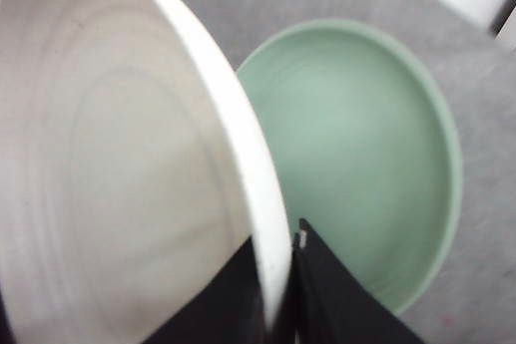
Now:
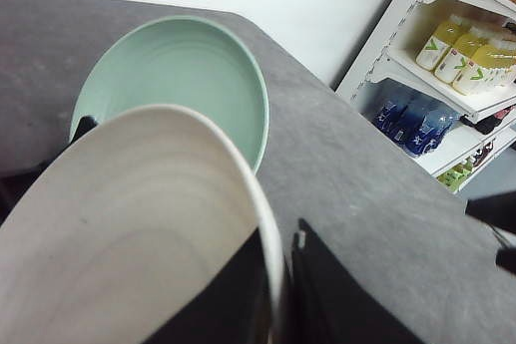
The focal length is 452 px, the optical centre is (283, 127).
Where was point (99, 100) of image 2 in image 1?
hidden
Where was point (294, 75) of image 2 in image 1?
[456, 33]
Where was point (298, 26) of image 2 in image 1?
out of view
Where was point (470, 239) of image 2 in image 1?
out of view
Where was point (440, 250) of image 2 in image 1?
out of view
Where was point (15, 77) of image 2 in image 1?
hidden
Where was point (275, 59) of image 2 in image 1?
[430, 15]
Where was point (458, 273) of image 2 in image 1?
out of view
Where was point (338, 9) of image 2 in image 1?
out of view
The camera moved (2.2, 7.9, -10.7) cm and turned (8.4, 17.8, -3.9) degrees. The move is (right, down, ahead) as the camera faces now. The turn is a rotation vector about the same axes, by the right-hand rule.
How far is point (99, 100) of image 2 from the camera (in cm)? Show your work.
Match in image 1: hidden, so can't triangulate
Estimated depth ≈ 43.3 cm
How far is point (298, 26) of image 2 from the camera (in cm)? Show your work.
Match in image 1: out of view, so can't triangulate
Estimated depth ≈ 121.1 cm
